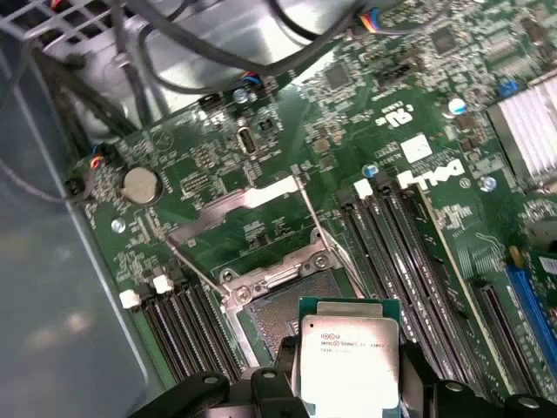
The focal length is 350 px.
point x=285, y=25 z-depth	7.5 inches
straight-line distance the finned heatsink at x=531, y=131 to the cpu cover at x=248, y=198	5.8 inches
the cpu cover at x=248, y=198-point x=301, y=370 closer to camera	point x=301, y=370
